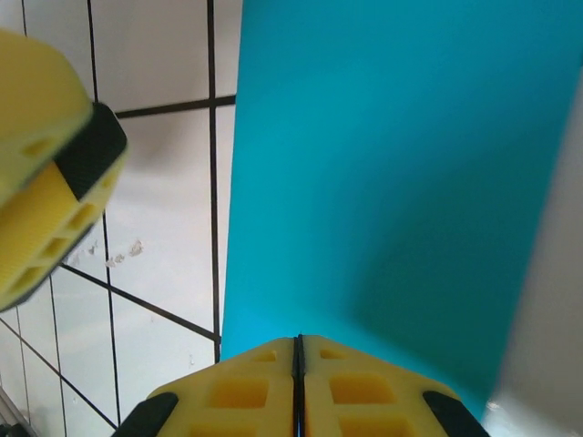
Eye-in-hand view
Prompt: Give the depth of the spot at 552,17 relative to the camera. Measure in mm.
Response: ~75 millimetres

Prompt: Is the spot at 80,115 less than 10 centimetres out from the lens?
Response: Yes

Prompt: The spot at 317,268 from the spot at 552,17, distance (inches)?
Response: ~3.4 inches

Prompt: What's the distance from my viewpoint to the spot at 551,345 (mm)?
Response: ~82 millimetres

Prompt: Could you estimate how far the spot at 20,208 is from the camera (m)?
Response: ~0.094 metres

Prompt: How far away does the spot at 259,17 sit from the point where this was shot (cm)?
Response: ~12.2 centimetres

